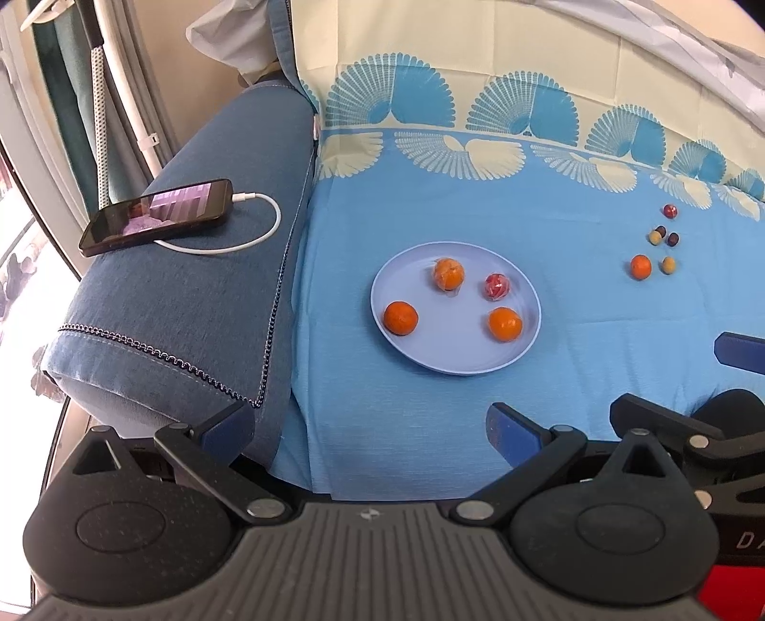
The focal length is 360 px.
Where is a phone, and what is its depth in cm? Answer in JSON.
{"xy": [156, 215], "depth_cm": 29.0}
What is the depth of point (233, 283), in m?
0.303
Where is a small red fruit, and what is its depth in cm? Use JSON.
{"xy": [670, 210], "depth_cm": 52.9}
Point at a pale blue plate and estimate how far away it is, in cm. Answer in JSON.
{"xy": [431, 354], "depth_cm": 38.5}
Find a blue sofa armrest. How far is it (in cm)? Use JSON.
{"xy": [191, 306], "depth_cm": 26.3}
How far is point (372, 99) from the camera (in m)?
0.625
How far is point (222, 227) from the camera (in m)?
0.314
